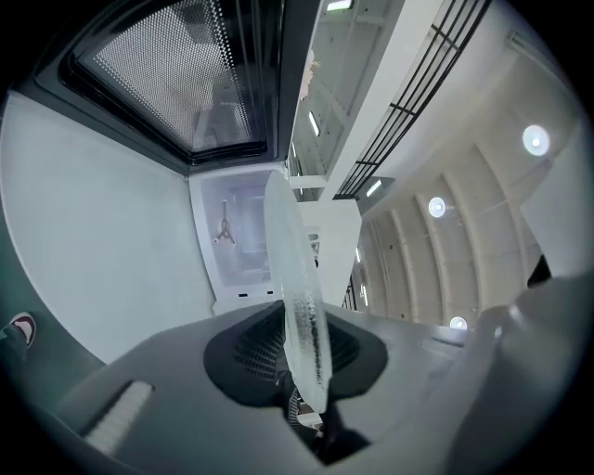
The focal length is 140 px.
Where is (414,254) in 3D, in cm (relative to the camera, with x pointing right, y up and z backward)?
(322.9, -49.7, -312.8)

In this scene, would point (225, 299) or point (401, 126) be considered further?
point (401, 126)

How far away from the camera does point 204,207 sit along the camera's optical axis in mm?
291

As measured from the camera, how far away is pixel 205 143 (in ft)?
0.64

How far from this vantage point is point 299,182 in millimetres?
2923

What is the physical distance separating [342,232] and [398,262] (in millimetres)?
2217

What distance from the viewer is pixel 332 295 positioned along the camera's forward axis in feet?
9.28

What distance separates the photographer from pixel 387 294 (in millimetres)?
3865

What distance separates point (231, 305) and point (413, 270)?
176.69 inches

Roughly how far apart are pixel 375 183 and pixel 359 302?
3845 mm

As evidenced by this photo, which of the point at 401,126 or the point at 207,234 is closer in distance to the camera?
the point at 207,234

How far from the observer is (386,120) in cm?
170.5

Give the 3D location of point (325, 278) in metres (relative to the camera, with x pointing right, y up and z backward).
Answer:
(0.635, -0.904, -2.877)

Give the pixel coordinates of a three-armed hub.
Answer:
[223, 225]

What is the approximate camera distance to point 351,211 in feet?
10.97

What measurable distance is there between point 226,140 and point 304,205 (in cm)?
310.0

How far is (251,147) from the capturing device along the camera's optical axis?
0.23 metres

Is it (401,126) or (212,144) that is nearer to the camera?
(212,144)
